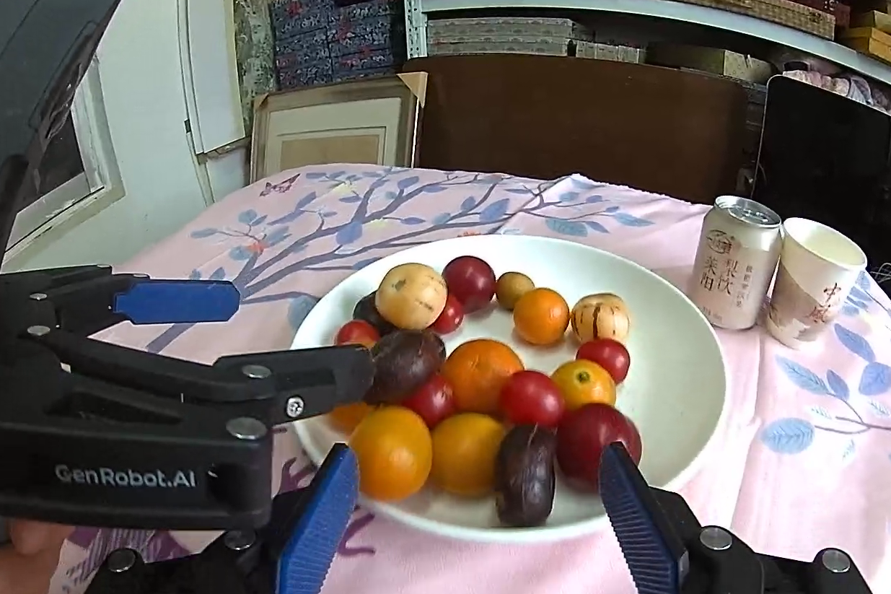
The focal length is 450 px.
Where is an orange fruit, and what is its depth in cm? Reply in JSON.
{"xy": [467, 439], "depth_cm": 18.7}
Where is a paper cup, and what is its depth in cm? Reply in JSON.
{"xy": [820, 263], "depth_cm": 23.0}
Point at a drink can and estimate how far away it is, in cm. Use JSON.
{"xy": [739, 247], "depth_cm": 26.4}
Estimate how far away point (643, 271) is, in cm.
30.7
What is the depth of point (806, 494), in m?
0.18
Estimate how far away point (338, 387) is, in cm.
12.0
